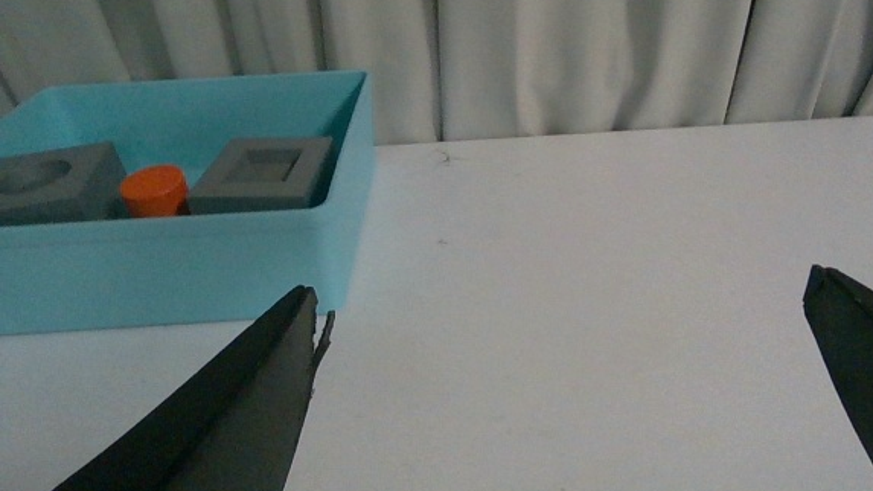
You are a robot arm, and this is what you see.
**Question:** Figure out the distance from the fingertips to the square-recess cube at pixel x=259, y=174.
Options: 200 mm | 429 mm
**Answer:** 429 mm

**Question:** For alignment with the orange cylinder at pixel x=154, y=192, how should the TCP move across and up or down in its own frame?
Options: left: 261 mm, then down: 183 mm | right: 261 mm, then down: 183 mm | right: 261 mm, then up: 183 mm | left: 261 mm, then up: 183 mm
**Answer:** left: 261 mm, then down: 183 mm

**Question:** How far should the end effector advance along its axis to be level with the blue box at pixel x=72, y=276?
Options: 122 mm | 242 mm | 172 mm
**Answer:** 242 mm

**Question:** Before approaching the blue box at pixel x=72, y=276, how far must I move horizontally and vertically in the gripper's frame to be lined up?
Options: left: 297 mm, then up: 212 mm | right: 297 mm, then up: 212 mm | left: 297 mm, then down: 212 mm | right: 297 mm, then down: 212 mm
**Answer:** left: 297 mm, then down: 212 mm

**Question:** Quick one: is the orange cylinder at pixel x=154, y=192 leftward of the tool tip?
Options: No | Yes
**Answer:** Yes

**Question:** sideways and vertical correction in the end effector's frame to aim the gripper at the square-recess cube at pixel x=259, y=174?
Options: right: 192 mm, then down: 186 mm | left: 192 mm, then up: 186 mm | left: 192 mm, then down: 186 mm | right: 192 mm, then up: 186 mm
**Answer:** left: 192 mm, then down: 186 mm

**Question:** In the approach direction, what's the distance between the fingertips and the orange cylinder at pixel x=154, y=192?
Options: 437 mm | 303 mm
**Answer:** 303 mm

